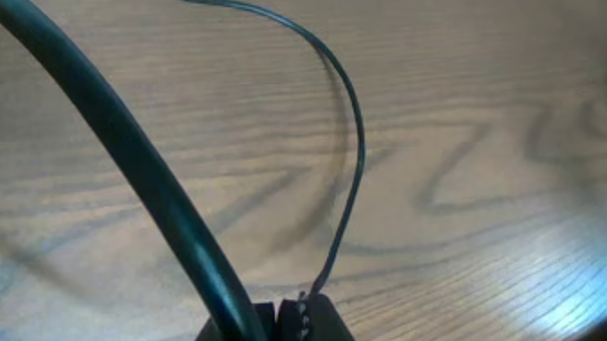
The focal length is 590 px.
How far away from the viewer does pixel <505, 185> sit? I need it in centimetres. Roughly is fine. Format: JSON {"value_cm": 49}
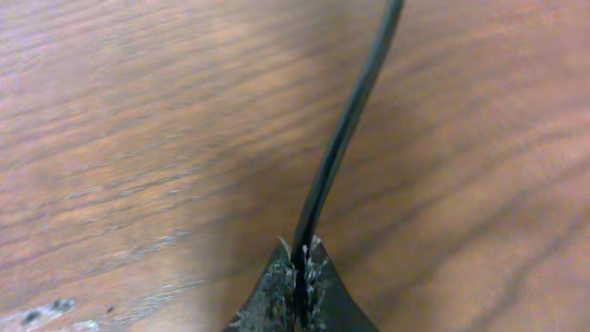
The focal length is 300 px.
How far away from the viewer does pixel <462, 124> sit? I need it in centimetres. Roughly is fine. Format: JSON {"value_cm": 13}
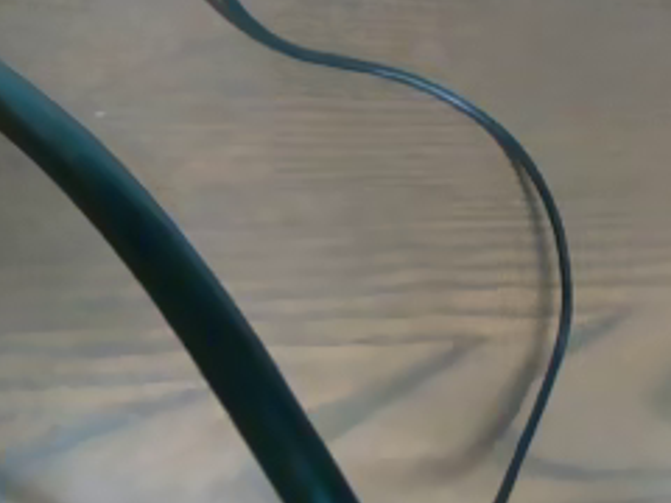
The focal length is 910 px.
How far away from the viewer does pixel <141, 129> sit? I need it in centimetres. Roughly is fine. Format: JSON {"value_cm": 33}
